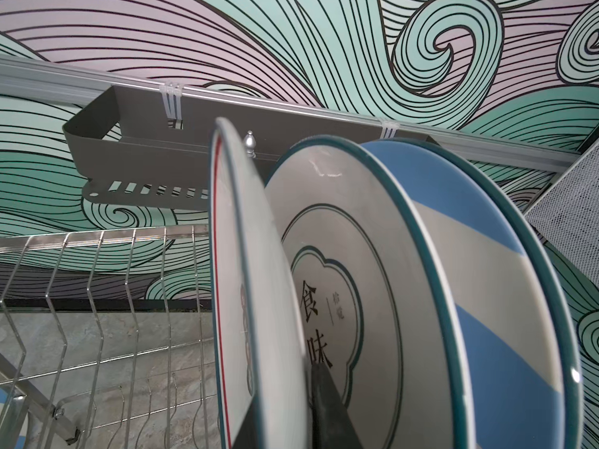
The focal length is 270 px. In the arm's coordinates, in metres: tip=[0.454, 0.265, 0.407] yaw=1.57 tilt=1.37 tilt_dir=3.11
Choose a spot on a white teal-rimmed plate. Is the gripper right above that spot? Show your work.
White teal-rimmed plate: at (258, 331)
Where the gripper would land: (291, 377)
Error right in the picture ~ -0.014 m
Error up in the picture ~ -0.004 m
Picture right, in the arm's axes = (cos(yaw), sin(yaw)) = (cos(1.57), sin(1.57)) = (0.001, 1.000)
Picture up, in the arm's axes = (-sin(yaw), cos(yaw)) = (-1.000, 0.001)
Move = error right * picture right + error up * picture up = -0.014 * (0.001, 1.000) + (-0.004) * (-1.000, 0.001) = (0.004, -0.014) m
Target = tip + move = (0.454, 0.265) + (0.004, -0.014) = (0.458, 0.251) m
Distance to move = sqrt(0.004**2 + (-0.014)**2) = 0.015 m
Lined up (within 0.02 m)? 0.015 < 0.02, so yes
